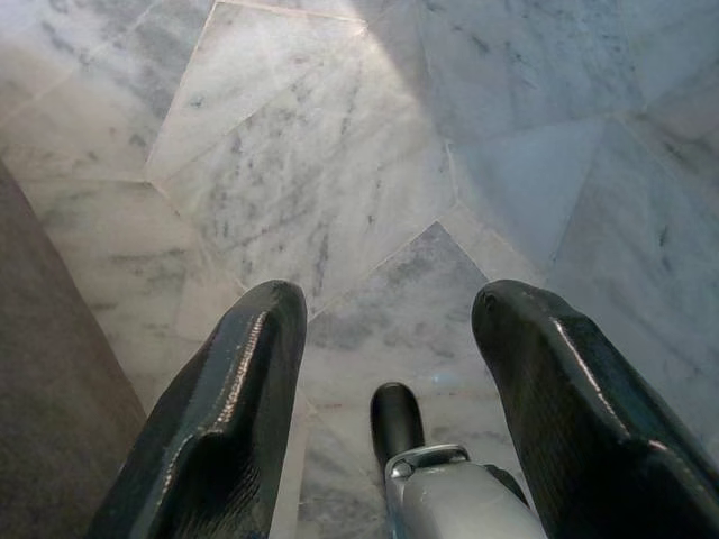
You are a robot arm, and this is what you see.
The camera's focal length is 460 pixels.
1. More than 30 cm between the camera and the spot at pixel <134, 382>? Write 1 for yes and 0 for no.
1
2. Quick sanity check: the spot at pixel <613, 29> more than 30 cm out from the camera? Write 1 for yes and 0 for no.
1
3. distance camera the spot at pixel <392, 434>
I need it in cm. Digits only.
60.9
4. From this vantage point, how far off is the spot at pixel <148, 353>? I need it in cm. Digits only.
67.3
